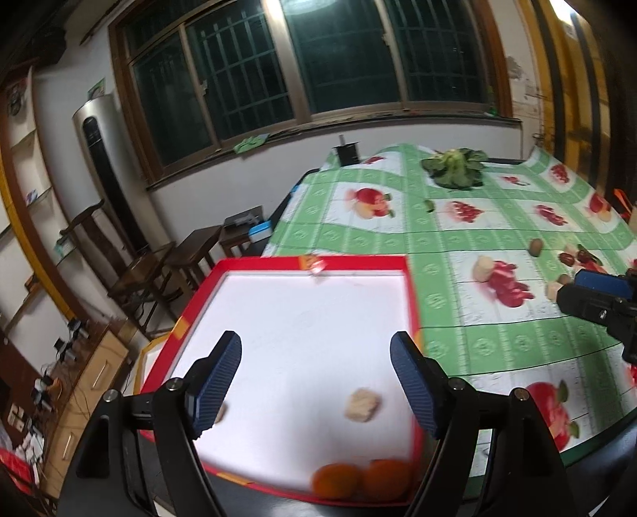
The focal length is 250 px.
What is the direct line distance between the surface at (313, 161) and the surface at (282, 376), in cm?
134.1 cm
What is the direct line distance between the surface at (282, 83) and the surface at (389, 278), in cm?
154.1 cm
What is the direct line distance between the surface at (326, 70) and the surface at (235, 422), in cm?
163.0 cm
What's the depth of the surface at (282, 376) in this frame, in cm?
20.9 cm
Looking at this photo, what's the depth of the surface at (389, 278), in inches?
11.3 in
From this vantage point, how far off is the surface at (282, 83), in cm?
121.8 cm
